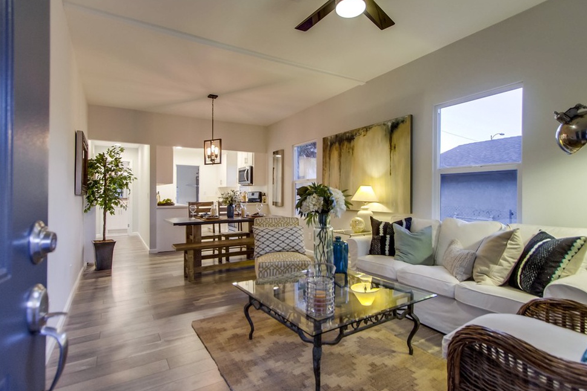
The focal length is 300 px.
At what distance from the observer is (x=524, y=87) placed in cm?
275

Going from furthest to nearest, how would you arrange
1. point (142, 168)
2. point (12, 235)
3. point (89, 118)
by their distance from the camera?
point (142, 168)
point (89, 118)
point (12, 235)

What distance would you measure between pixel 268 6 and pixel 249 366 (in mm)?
2902

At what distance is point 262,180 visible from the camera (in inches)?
282

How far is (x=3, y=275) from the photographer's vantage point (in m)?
0.45

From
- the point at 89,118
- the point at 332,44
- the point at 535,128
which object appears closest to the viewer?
the point at 535,128

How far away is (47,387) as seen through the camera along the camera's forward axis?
6.29ft

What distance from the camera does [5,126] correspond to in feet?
1.57

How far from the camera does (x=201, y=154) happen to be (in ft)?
30.7

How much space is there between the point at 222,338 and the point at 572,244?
2.60 metres

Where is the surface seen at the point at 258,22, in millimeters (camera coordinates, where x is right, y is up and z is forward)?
(-342, 1672, 2896)

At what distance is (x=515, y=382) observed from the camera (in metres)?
1.11

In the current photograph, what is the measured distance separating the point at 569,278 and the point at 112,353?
3116 millimetres

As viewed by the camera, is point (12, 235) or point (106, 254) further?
point (106, 254)

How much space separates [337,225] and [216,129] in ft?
11.5

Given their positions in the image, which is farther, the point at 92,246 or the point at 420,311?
the point at 92,246

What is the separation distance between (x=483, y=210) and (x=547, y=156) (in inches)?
29.6

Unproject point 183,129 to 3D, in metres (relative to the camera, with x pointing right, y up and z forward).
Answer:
(-2.27, 1.37, 6.16)

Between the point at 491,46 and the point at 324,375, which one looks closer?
the point at 324,375

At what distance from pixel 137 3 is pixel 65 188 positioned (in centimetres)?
185

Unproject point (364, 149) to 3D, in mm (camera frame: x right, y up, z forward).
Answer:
(1025, 662, 4320)

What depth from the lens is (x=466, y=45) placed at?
317cm

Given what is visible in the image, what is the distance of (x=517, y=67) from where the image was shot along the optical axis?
2791 mm
